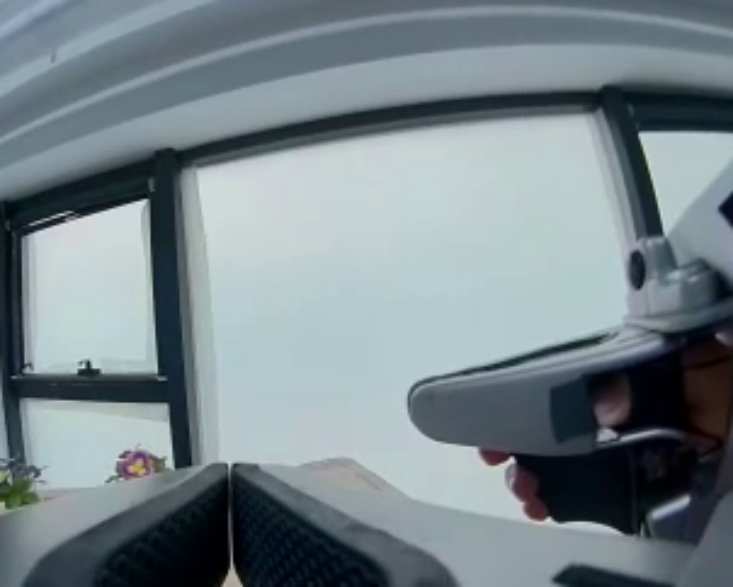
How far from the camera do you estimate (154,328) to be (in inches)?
46.79

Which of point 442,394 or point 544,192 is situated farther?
point 544,192

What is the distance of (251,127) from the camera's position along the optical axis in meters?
1.162

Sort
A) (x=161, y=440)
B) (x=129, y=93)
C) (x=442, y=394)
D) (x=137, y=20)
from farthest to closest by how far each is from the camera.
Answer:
(x=161, y=440) > (x=129, y=93) > (x=137, y=20) > (x=442, y=394)

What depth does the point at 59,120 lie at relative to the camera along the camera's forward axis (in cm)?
89.3

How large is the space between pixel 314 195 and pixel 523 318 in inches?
31.41

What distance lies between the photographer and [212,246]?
122.3cm

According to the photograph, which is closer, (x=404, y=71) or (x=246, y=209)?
(x=404, y=71)

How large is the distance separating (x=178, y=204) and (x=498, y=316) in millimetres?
1156

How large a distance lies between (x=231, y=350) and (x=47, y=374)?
0.864m

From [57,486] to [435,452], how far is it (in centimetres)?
159.3

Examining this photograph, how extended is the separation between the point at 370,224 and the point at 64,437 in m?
1.530

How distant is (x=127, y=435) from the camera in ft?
3.780

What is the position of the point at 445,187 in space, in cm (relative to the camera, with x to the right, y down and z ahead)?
(27.2, -34.6, 126.5)

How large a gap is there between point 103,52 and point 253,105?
536 millimetres

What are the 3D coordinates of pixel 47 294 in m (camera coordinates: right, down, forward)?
(-1.340, 0.006, 1.162)

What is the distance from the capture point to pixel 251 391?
120.5 cm

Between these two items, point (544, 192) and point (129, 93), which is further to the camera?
point (544, 192)

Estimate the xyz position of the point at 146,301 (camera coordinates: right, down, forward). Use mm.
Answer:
(-801, 33, 1188)

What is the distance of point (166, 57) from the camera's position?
2.989 feet

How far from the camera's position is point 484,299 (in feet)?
4.098

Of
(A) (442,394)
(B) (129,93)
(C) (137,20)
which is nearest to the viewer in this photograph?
(A) (442,394)

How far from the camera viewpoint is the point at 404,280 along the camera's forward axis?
4.071ft
